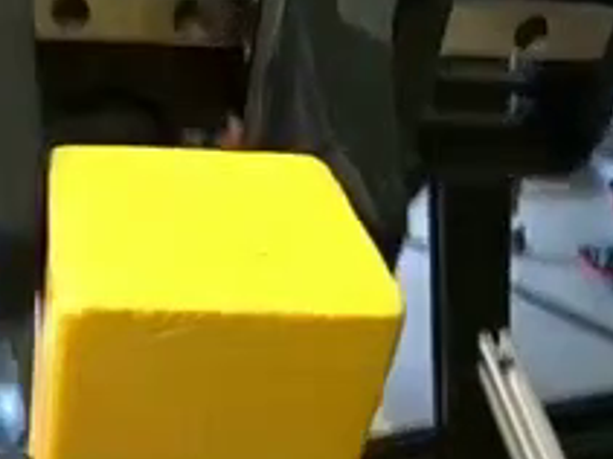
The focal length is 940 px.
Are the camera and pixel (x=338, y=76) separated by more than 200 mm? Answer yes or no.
No
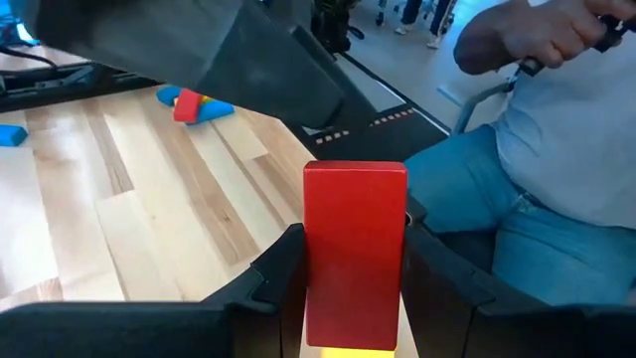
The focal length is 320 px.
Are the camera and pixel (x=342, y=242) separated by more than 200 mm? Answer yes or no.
No
